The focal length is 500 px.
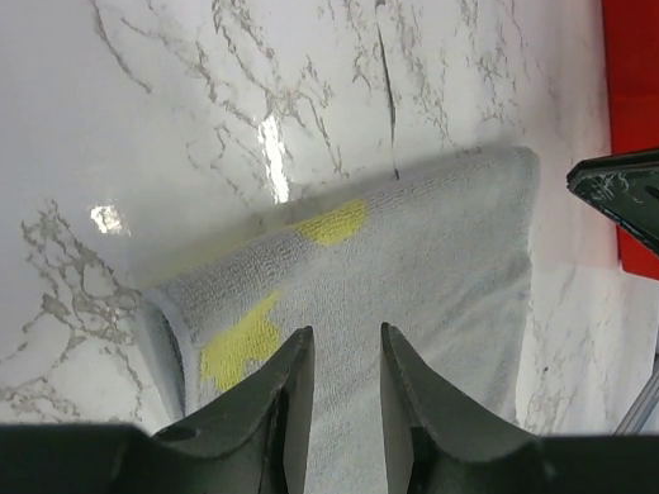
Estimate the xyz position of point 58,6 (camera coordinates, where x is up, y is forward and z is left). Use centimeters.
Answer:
(6.5, 14.1, 7.4)

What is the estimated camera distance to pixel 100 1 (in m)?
0.15

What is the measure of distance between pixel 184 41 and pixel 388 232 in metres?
0.11

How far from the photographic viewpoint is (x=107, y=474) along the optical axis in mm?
33

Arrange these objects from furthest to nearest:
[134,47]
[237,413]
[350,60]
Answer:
[350,60] > [134,47] > [237,413]

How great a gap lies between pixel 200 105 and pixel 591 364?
49.3cm

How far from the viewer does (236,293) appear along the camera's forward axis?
0.18 metres

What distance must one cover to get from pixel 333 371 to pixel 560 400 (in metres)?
0.33

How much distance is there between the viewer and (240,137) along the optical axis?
18.5cm

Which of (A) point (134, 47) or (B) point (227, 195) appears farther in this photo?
(B) point (227, 195)

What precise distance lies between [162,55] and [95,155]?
3.8cm

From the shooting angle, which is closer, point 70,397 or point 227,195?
point 70,397

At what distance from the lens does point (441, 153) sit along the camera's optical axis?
0.877 ft

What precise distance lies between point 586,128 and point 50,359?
39.3 cm

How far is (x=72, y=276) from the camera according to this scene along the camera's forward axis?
15.4cm

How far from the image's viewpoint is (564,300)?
42.1cm

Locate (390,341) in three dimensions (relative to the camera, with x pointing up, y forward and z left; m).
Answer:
(-0.024, 0.127, -0.016)

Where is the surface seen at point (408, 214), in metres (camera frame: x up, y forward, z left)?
(0.015, 0.233, -0.037)

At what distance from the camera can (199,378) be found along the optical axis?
17.4 cm

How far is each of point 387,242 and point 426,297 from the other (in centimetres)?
5.2

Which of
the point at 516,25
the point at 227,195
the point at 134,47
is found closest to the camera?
the point at 134,47

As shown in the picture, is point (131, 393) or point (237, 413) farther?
point (131, 393)

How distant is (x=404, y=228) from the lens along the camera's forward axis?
234 millimetres
